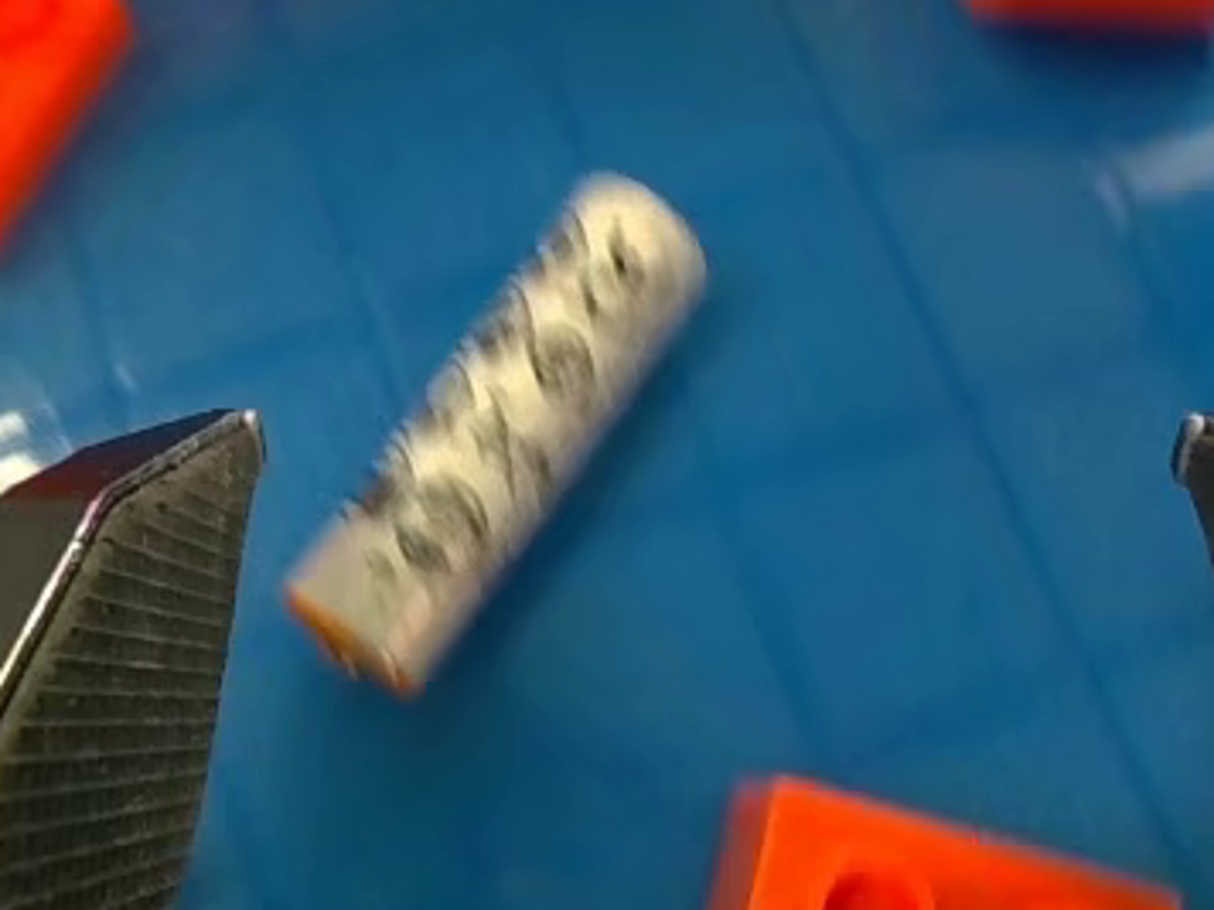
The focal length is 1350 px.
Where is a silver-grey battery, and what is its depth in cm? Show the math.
Pixel: (393, 577)
Edge pixels: (335, 659), (666, 208)
Span in pixels = √((666 − 335)² + (659 − 208)²) = 559 px
Actual span ≈ 5.1 cm
Distance from the camera = focal length × actual span ÷ span in pixels = 1350 × 5.1 ÷ 559 = 12.3 cm
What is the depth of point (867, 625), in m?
0.12
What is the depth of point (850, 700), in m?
0.12
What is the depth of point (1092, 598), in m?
0.13
